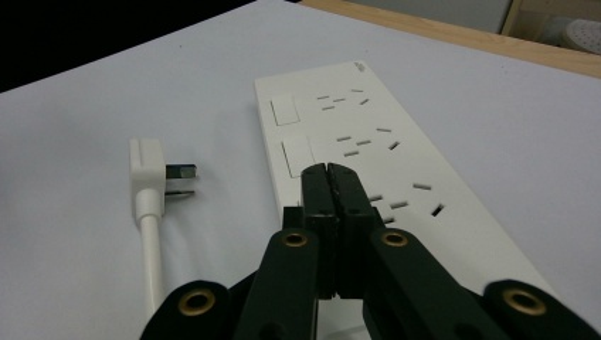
What is the depth value of the point at (481, 217)?
Answer:
Depth: 4.9 inches.
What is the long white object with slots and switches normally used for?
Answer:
Powering several electrical devices
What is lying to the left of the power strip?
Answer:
A white plug with its cord
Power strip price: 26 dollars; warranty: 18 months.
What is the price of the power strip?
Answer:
26 dollars
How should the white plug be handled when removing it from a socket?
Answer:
Grip the plug's body and pull it straight out rather than tugging on the cord.
Find the depth of the power strip at (396, 163).
Answer:
Looks like 5.9 inches.
what is distance of the point at (271, 123) to the camera
Answer:
Depth: 7.2 inches.
So how far away from us is the plug at (150, 169) in this picture?
Answer:
That's 6.0 inches.
